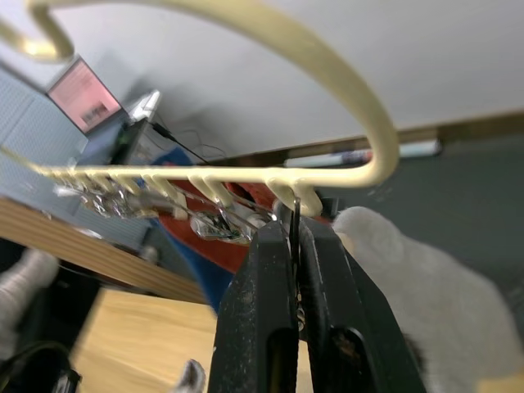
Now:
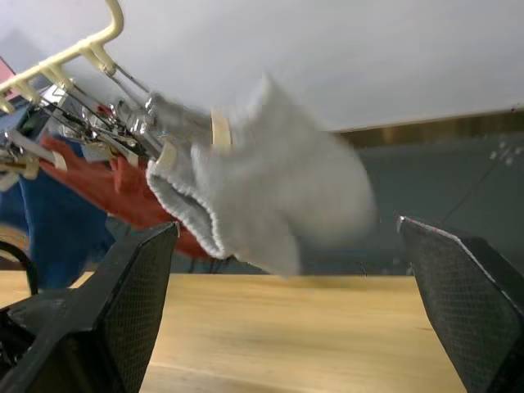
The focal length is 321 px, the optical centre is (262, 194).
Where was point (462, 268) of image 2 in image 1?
on the gripper
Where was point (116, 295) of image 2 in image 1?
on the gripper
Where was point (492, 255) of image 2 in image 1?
on the gripper
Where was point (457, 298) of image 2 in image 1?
on the gripper
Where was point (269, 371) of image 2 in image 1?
out of view
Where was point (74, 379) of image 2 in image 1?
on the gripper
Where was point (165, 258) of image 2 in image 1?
on the gripper
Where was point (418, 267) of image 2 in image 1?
on the gripper
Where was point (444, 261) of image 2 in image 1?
on the gripper
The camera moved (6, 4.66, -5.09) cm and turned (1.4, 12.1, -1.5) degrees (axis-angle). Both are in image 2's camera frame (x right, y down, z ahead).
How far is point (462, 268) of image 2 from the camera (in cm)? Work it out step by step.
Match in image 1: it moves with the camera, so can't triangulate
Depth by eye ~ 7.2 cm
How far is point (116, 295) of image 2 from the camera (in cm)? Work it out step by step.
Match in image 1: it moves with the camera, so can't triangulate
Depth by eye ~ 6.3 cm
